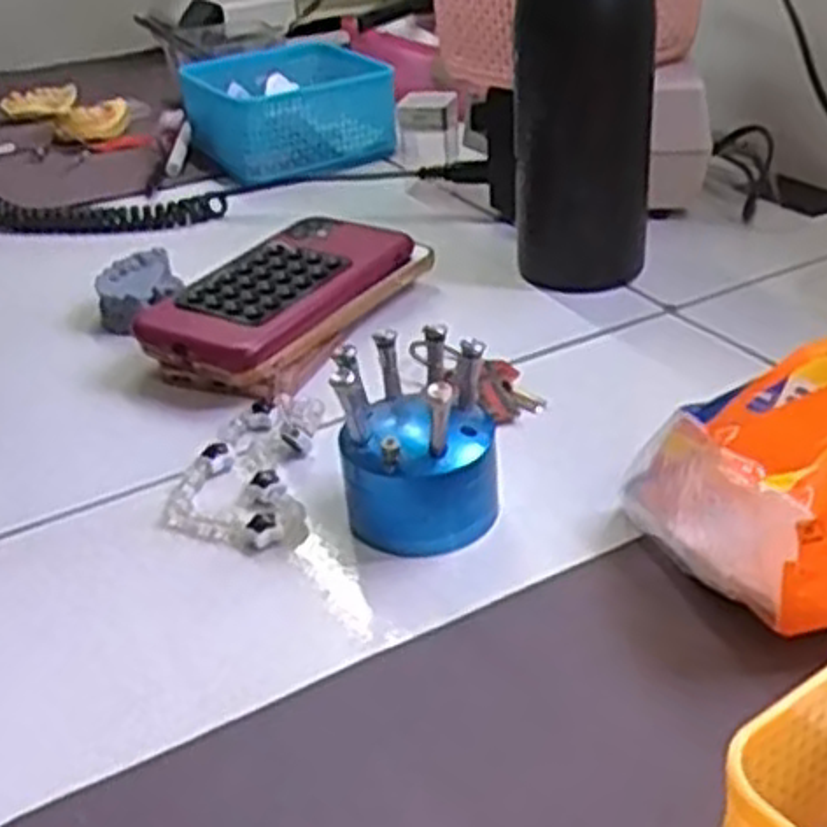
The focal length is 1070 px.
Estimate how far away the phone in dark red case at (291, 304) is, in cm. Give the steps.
Edge pixels: (167, 354), (392, 229)
Real size ≈ 13.1 cm
Apparent size = √((392 - 167)² + (354 - 229)²) = 257 px
Distance from the camera = focal length × real size / apparent size = 1070 × 13.1 / 257 = 54.5 cm
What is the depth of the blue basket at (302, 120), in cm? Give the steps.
Edge pixels: (191, 129), (395, 91)
Real size ≈ 15.9 cm
Apparent size = √((395 - 191)² + (129 - 91)²) = 208 px
Distance from the camera = focal length × real size / apparent size = 1070 × 15.9 / 208 = 81.8 cm
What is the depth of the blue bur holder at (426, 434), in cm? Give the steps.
Edge pixels: (427, 324), (427, 556)
Real size ≈ 8.8 cm
Apparent size = 556 - 324 = 232 px
Distance from the camera = focal length × real size / apparent size = 1070 × 8.8 / 232 = 40.6 cm
